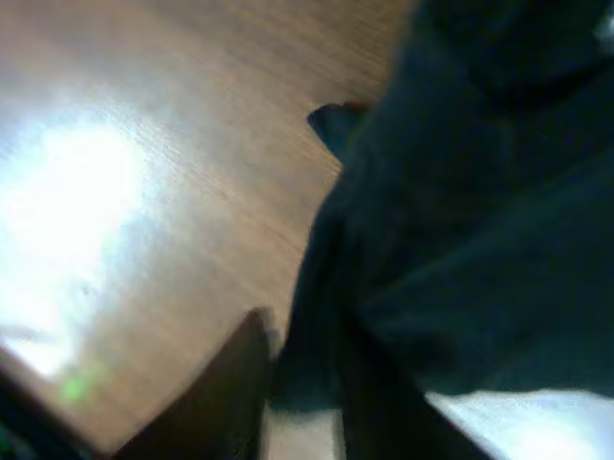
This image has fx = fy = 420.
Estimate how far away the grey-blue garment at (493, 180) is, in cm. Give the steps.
Physical span ≈ 15.0 cm
Endpoints: (493, 47), (493, 389)
Span in the image = 389 − 47 = 342 px
Distance from the camera = focal length × physical span ÷ span in the image = 420 × 15.0 ÷ 342 = 18.4 cm
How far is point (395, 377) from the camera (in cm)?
6.6
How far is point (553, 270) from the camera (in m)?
0.171
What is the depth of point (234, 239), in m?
0.231
